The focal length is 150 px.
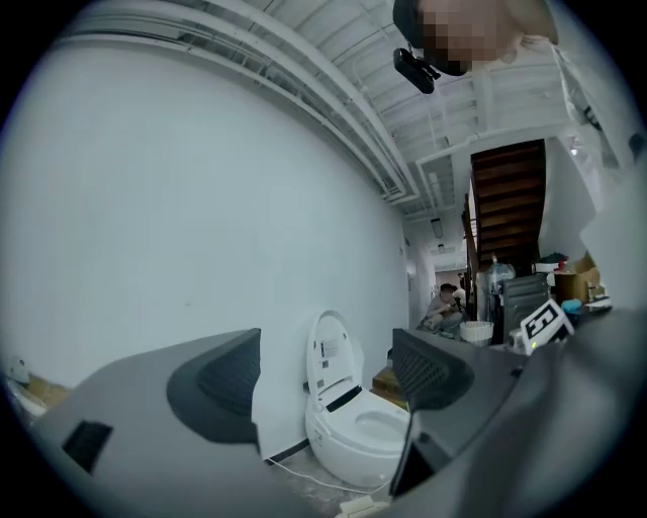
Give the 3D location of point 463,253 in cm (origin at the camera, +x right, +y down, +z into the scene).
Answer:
(593.7, -17.9, 521.6)

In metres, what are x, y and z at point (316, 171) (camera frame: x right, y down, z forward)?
(-0.066, -0.693, 1.128)

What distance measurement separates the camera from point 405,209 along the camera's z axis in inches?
111.00

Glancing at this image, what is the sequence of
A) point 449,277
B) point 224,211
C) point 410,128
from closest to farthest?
1. point 224,211
2. point 410,128
3. point 449,277

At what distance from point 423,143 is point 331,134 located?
1164 mm

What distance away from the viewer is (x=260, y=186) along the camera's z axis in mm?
754

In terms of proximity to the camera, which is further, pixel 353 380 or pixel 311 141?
pixel 311 141

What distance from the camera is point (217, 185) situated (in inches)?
23.07

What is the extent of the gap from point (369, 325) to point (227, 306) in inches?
48.41

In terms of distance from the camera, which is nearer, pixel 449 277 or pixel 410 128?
pixel 410 128

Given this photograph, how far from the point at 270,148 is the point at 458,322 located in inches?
125.17

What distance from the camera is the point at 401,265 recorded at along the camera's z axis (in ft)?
7.712

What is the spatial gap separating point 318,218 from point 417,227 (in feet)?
11.883

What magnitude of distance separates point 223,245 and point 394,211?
8.762 ft

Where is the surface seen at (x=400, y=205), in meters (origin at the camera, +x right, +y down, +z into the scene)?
(1.474, -1.009, 2.708)

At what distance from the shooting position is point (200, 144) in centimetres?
51.5

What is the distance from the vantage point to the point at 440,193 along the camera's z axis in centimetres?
205.0

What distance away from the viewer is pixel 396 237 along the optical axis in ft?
7.720

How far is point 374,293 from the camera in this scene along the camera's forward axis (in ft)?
4.935

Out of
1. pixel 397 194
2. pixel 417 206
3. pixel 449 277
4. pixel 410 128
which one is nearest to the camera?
pixel 410 128

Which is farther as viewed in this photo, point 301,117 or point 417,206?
point 417,206

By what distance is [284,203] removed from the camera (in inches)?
33.92

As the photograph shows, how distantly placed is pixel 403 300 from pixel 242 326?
232.6 cm
